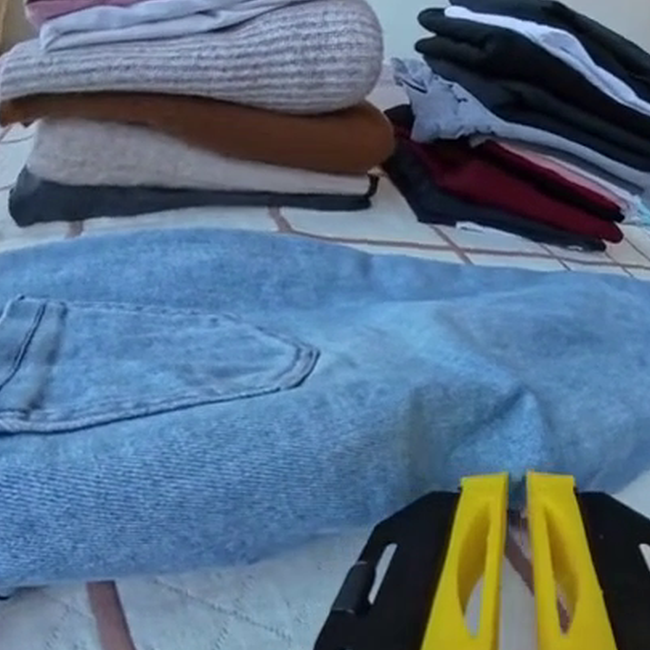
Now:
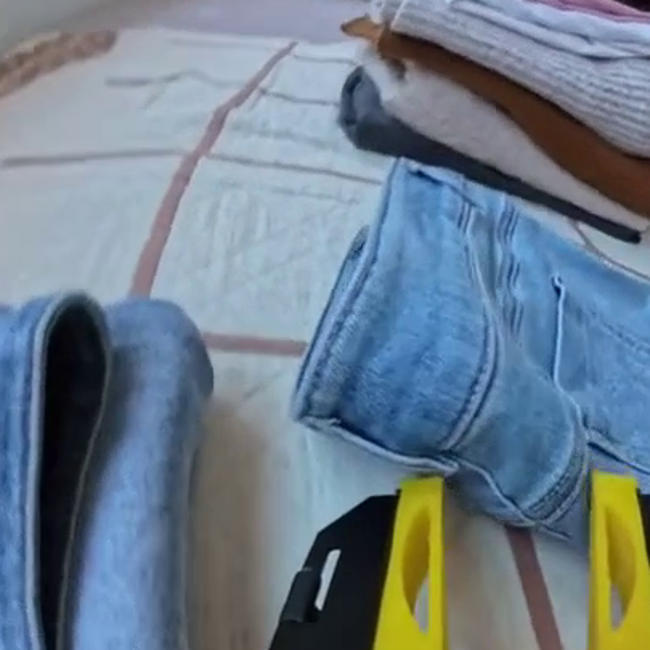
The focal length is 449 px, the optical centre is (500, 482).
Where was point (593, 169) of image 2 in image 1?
[265, 145]
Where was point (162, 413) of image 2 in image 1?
out of view
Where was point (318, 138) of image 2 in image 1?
out of view
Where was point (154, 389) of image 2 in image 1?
out of view
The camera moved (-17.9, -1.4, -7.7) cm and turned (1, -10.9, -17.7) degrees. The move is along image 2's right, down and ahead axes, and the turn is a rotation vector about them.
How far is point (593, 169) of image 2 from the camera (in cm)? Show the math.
Match in image 1: (265, 145)
Lens distortion: too large to triangulate
Estimated depth ≈ 48.7 cm
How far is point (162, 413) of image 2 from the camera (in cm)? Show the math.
Match in image 1: out of view, so can't triangulate
Estimated depth ≈ 14.7 cm
